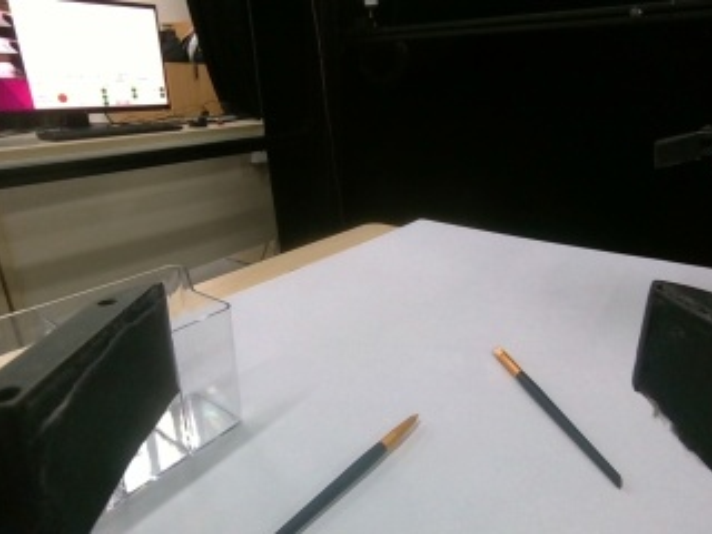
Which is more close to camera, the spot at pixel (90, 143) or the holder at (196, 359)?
The holder at (196, 359).

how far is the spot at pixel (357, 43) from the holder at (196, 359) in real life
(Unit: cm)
Close to 150.6 centimetres.

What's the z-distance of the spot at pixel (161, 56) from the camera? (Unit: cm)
Depth: 179.2 centimetres.

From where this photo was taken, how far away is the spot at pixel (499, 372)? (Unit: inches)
Roughly 14.9 inches.

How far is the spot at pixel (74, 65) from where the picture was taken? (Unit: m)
1.608 metres.

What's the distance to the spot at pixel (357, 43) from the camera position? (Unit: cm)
Looks like 156.6 centimetres.

